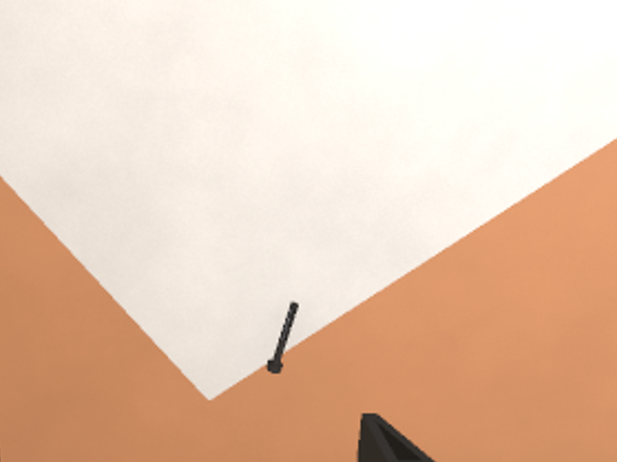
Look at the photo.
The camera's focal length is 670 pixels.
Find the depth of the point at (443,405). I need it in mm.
Roughly 263 mm.
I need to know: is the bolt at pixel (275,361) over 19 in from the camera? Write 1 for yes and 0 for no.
0
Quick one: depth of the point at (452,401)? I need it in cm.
Approximately 26.2 cm.
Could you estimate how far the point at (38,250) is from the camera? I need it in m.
About 0.222 m.
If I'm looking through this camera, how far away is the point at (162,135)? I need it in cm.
About 21.2 cm from the camera.
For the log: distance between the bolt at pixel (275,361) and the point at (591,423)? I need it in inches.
5.0 in or so.
